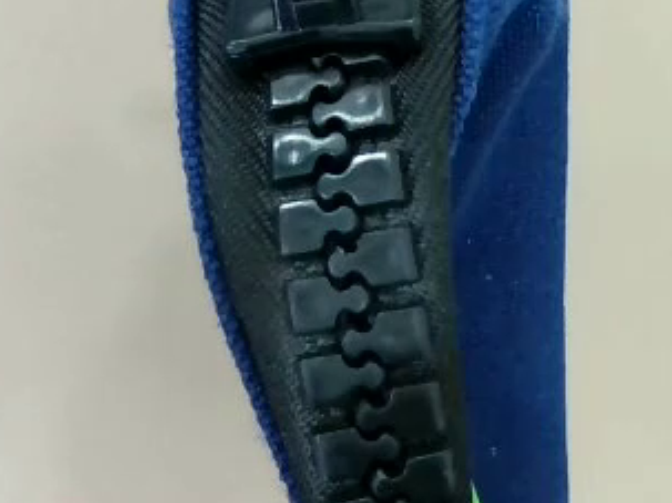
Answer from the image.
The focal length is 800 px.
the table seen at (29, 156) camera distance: 0.383 meters
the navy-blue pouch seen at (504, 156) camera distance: 0.125 meters
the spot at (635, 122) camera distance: 0.385 meters
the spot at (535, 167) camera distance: 0.128 meters
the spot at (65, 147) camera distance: 0.382 meters
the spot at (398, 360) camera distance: 0.079 meters
